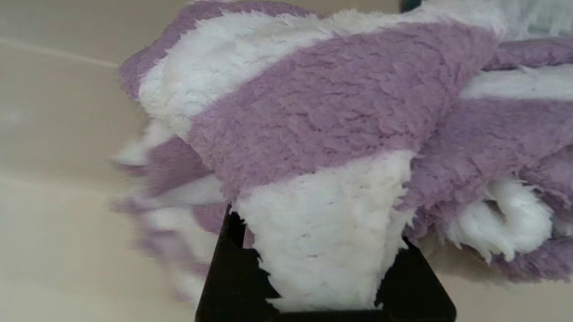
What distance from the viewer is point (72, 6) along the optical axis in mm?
186

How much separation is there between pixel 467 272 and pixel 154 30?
0.213 metres

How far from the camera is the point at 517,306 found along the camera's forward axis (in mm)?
210

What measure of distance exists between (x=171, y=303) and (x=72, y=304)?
64mm

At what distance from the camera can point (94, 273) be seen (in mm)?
231

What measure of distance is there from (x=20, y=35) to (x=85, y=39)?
0.031 metres

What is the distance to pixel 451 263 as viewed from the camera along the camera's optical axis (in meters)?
0.213

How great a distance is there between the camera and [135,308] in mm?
221

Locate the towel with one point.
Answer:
(338, 126)

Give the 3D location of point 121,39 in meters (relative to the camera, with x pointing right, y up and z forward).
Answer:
(-0.084, 0.062, 0.185)

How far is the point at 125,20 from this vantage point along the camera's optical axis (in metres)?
0.189

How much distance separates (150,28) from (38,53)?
56 mm

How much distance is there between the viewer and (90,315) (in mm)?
222

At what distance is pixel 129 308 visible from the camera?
0.221 metres

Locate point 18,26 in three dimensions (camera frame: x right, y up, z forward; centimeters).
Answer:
(-13.4, 6.7, 17.8)
